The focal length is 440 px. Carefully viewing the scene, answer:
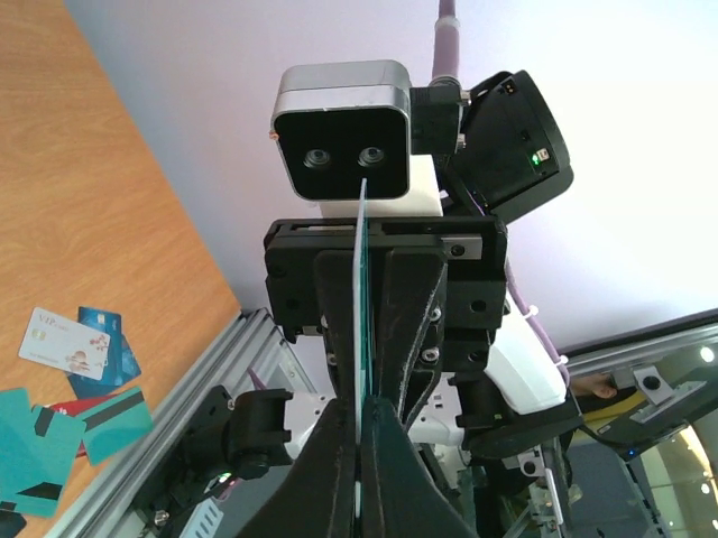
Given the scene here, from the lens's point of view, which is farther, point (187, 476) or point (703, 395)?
point (703, 395)

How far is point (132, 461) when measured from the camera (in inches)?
18.62

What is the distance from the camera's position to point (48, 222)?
1.563 ft

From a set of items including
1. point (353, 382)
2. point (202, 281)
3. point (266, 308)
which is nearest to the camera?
point (353, 382)

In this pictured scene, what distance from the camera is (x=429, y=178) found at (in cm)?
17.3

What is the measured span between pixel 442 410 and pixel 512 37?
48.5cm

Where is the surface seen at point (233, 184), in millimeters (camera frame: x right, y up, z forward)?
(-200, 134, 721)

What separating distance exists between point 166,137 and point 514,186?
62.8cm

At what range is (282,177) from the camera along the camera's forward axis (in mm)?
708

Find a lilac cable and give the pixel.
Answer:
(447, 28)

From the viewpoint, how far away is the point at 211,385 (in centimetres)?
61.7

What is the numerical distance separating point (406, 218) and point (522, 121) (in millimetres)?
86

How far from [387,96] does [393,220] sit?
2.57 inches

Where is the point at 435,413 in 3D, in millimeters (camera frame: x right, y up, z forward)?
(86, -157, 466)

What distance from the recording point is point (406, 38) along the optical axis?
1.997ft

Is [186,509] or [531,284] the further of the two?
[531,284]

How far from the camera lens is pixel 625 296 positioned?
70.7cm

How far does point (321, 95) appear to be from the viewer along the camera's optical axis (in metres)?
0.13
